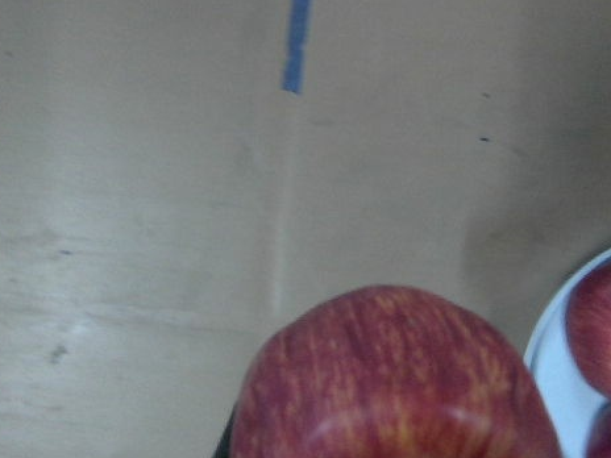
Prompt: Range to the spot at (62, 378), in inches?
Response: ~14.1 in

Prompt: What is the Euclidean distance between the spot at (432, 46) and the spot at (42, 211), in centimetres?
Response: ~22.8 cm

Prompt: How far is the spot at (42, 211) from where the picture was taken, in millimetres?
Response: ~339 mm

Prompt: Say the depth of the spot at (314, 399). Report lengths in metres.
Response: ~0.109 m

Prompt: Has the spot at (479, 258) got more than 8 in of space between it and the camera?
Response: Yes

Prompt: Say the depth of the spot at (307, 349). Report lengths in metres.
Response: ~0.119 m

